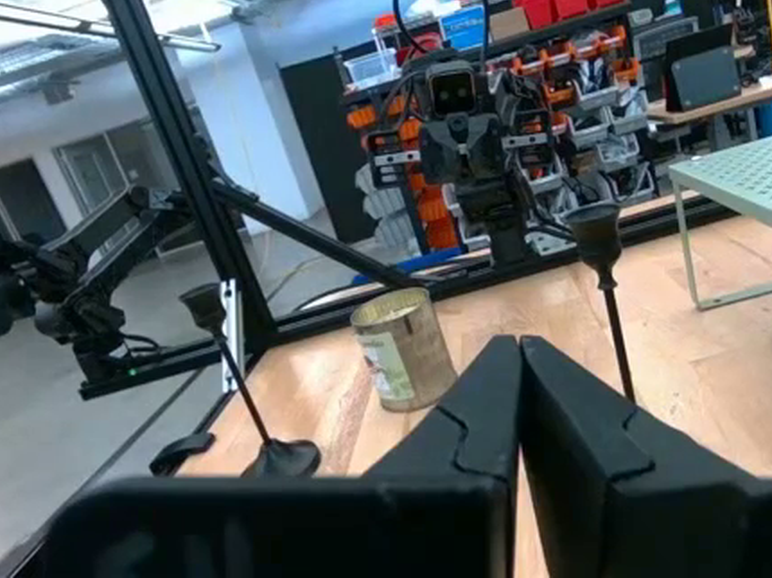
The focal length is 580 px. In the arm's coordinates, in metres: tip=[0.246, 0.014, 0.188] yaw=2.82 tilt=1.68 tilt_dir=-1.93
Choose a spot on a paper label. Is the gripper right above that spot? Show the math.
Paper label: pixel (379, 350)
Where the gripper would land: below the image
Offset right in the image ≈ -0.121 m
Offset up in the image ≈ 0.367 m
Image right, in the arm's axes = (cos(yaw), sin(yaw)) = (cos(2.82), sin(2.82)) = (-0.949, 0.316)
Image up, in the arm's axes = (-sin(yaw), cos(yaw)) = (-0.316, -0.949)
Move = offset right × image right + offset up × image up = -0.121 × (-0.949, 0.316) + 0.367 × (-0.316, -0.949) = (-0.001, -0.387) m
Target = tip + move = (0.246, 0.014) + (-0.001, -0.387) = (0.245, -0.373) m
Length of the move = √((-0.001)² + (-0.387)²) = 0.387 m
Lined up (within 0.02 m)? 0.387 ≥ 0.02, so no
